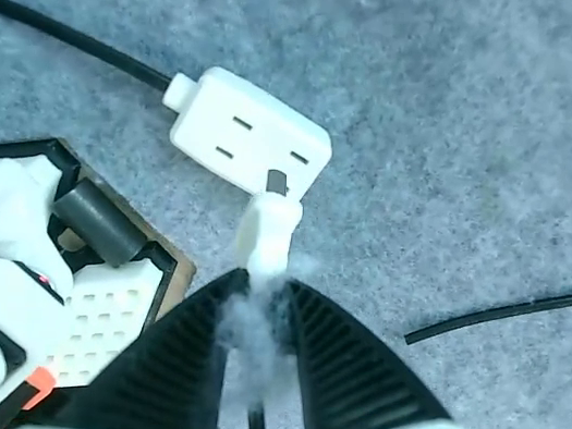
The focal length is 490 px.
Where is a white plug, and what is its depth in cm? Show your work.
Pixel: (232, 126)
Edges: (168, 89), (315, 177)
Apparent size = √((315 - 168)² + (177 - 89)²) = 171 px
Physical size ≈ 5.7 cm
Depth = focal length × physical size / apparent size = 490 × 5.7 / 171 = 16.3 cm
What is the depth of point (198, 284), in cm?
20.2
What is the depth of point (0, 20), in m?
0.159
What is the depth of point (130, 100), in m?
0.171
